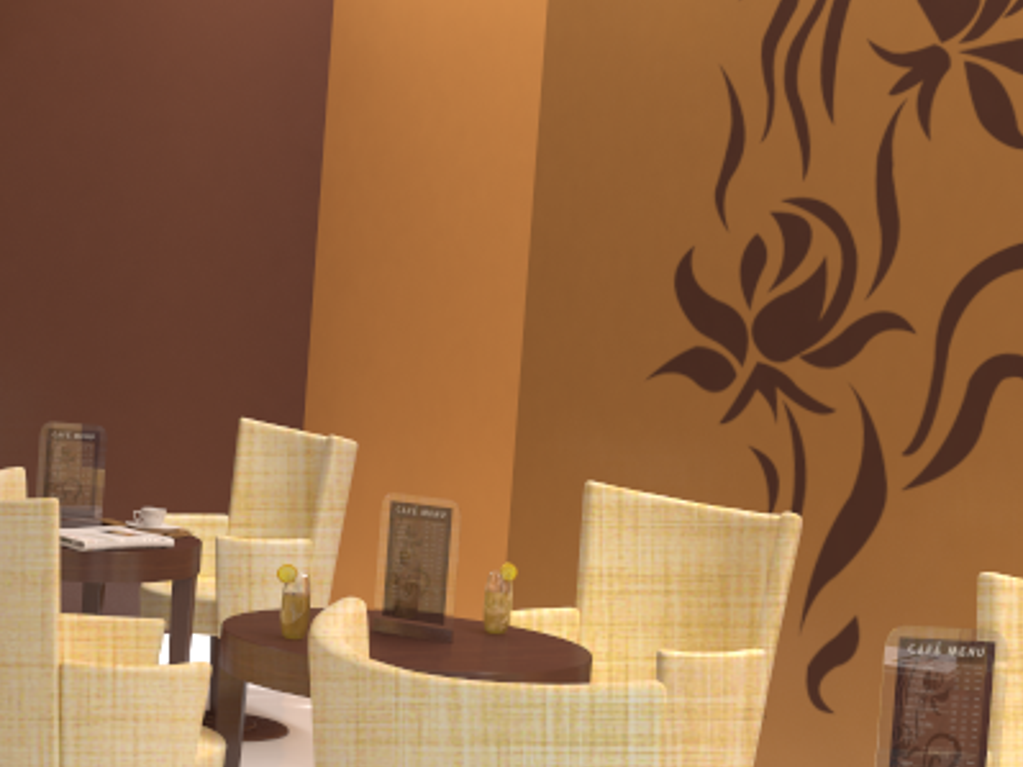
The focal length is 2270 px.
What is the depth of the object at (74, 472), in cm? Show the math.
Edges: (71, 423), (71, 523)
Real size: about 31.5 cm
Size in the image = 523 - 423 = 100 px
Distance = focal length * real size / size in the image = 2270 * 31.5 / 100 = 715.0 cm
